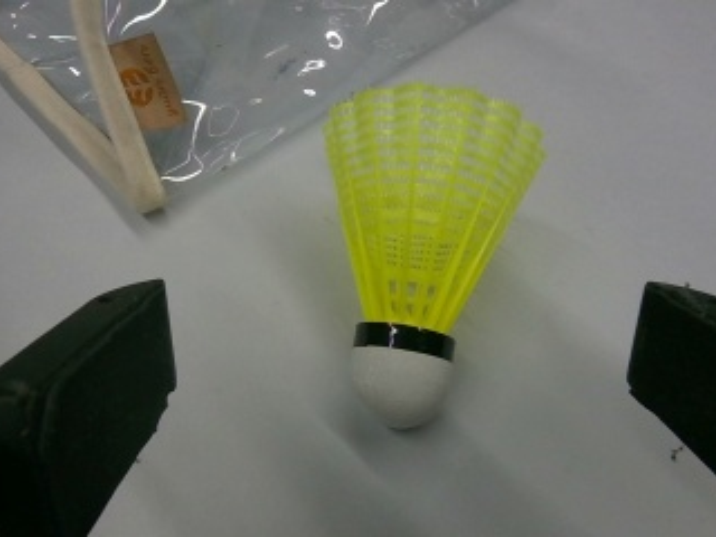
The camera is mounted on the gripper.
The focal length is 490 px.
<question>Wider than 0.027 metres? I mean the small orange label. (yes/no)</question>
<answer>No.</answer>
